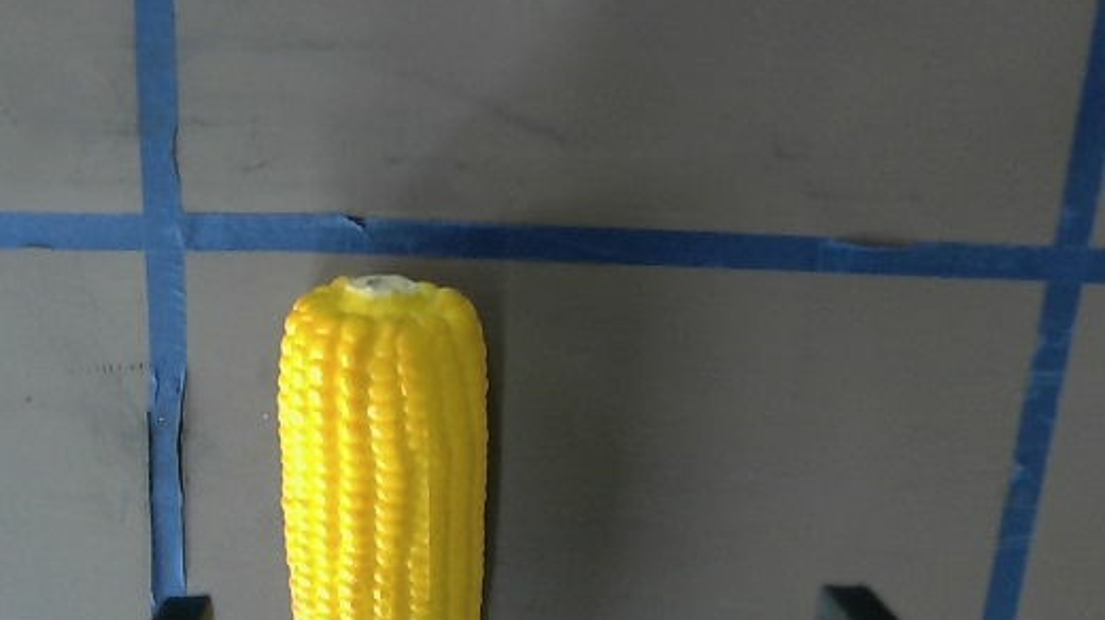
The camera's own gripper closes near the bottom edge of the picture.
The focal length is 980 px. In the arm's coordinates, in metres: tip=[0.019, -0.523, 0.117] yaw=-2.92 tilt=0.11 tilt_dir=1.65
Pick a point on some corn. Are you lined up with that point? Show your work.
Corn: at (385, 353)
Spot straight below the gripper: (486, 427)
Error right in the picture ≈ -0.024 m
Error up in the picture ≈ 0.022 m
Picture right, in the arm's axes = (cos(yaw), sin(yaw)) = (cos(-2.92), sin(-2.92)) = (-0.976, -0.220)
Picture up, in the arm's axes = (-sin(yaw), cos(yaw)) = (0.220, -0.976)
Move = error right × picture right + error up × picture up = -0.024 × (-0.976, -0.220) + 0.022 × (0.220, -0.976) = (0.028, -0.016) m
Target = tip + move = (0.019, -0.523) + (0.028, -0.016) = (0.047, -0.539) m
Length of the move = √(0.028² + (-0.016)²) = 0.032 m
Lined up (within 0.02 m)? 0.032 ≥ 0.02, so no
